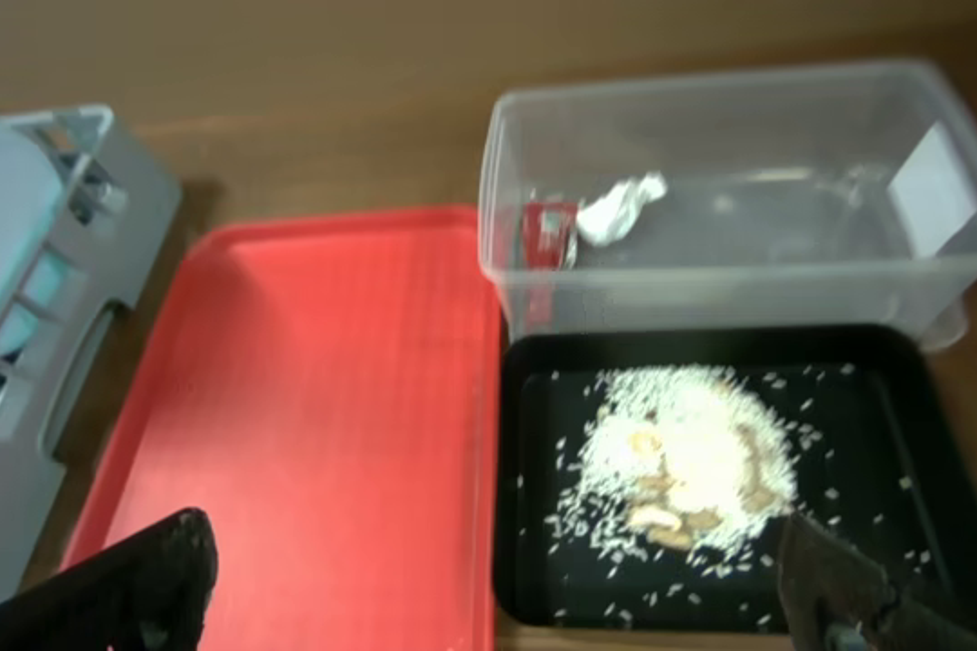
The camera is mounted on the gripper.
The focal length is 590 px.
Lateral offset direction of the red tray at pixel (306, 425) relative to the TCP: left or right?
left

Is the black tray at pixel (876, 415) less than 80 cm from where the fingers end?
yes

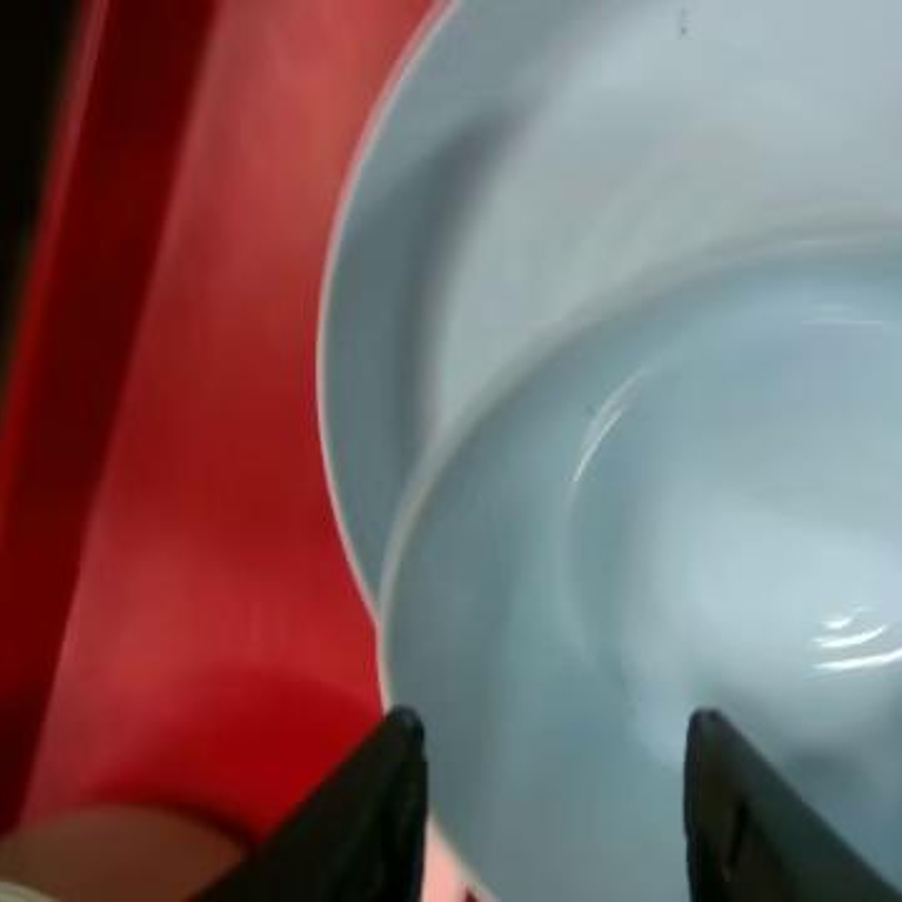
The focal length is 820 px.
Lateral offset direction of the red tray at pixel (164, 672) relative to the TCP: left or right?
left

